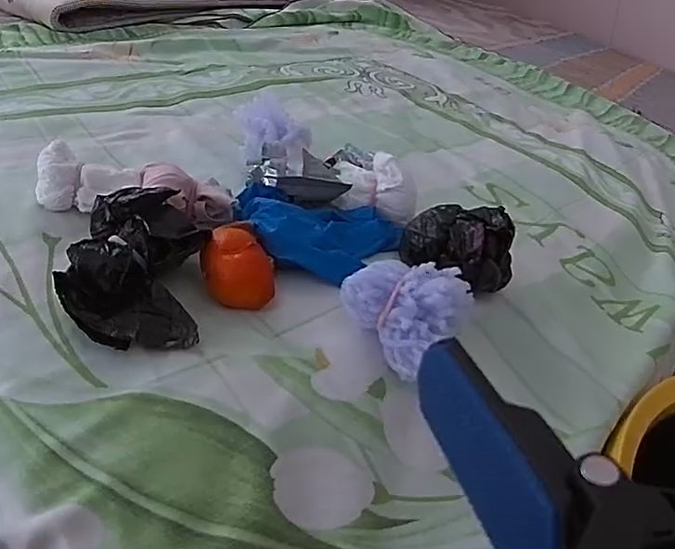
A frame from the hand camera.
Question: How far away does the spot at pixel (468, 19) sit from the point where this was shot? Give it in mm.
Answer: ~1453 mm

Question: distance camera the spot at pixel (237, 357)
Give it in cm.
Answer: ~30.6 cm

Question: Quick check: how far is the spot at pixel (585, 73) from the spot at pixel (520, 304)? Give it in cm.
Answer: ~98.2 cm

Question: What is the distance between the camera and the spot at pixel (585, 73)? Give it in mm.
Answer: ~1159 mm

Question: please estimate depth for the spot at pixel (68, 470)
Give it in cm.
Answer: ~23.2 cm

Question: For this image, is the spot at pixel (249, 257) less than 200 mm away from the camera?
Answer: No

